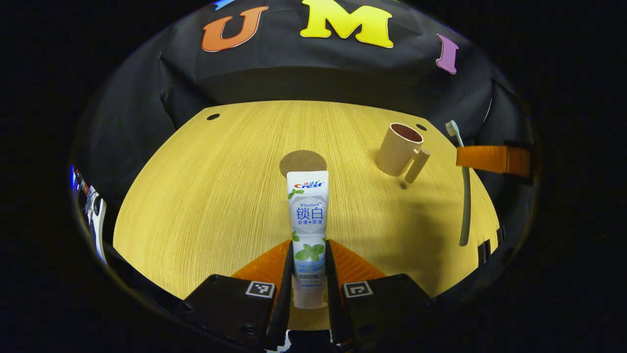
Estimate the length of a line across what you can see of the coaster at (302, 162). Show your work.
Physical size: about 8.9 cm
Opposite edges: (279, 165), (323, 158)
Size in pixels = sqrt((323 - 279)^2 + (165 - 158)^2) = 45 px
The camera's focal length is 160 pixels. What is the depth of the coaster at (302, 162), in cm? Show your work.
Distance = focal length * physical size / size in pixels = 160 * 8.9 / 45 = 31.6 cm
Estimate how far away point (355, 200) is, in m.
0.25
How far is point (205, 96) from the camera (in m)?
0.46
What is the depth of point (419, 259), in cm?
17.7
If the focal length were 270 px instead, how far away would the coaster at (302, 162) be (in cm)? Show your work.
Distance = focal length * physical size / size in pixels = 270 * 8.9 / 45 = 53.4 cm
